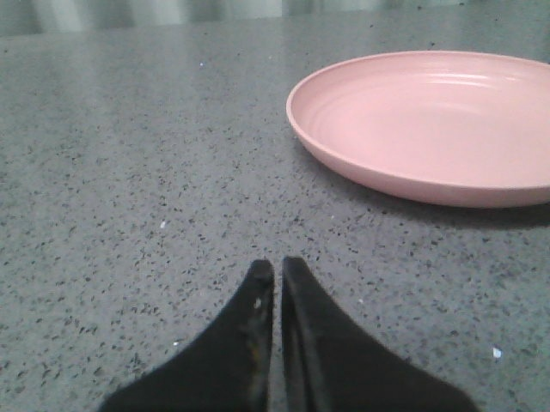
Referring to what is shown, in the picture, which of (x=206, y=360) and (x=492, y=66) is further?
(x=492, y=66)

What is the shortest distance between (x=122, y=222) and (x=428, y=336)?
0.155 m

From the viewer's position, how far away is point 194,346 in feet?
0.229

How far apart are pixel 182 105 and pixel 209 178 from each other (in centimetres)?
12.4

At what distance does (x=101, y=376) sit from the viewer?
149 millimetres

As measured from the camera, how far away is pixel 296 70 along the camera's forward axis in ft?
1.359

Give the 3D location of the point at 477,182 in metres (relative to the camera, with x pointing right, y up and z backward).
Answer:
(0.109, 0.004, -0.231)

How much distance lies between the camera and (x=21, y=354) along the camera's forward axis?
0.157m

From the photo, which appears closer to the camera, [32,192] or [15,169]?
[32,192]

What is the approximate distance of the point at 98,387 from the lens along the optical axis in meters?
0.145

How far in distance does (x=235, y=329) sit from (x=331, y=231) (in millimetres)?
137

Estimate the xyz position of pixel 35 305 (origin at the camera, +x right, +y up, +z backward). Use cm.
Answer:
(-9.9, -4.8, -17.7)

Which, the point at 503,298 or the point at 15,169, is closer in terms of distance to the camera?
the point at 503,298

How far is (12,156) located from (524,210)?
313 mm

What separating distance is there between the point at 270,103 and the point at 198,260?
188 millimetres

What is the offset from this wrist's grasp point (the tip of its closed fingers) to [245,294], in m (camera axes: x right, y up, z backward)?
(-0.006, 0.010, 0.026)

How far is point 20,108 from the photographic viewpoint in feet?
1.187

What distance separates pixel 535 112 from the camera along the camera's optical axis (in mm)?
289

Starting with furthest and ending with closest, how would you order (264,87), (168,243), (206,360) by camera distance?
(264,87)
(168,243)
(206,360)

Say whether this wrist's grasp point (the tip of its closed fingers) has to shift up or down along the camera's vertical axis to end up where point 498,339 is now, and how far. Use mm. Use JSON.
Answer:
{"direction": "down", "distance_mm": 21}

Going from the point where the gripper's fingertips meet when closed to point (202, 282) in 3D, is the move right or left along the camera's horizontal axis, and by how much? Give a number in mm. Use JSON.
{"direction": "left", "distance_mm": 31}

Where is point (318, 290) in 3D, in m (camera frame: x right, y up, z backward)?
(0.009, -0.022, -0.093)

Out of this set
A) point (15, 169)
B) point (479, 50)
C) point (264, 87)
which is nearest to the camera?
point (15, 169)

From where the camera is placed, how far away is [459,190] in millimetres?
189

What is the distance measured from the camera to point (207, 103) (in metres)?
0.353

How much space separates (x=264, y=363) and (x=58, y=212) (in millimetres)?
203

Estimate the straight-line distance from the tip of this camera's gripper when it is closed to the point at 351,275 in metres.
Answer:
0.075
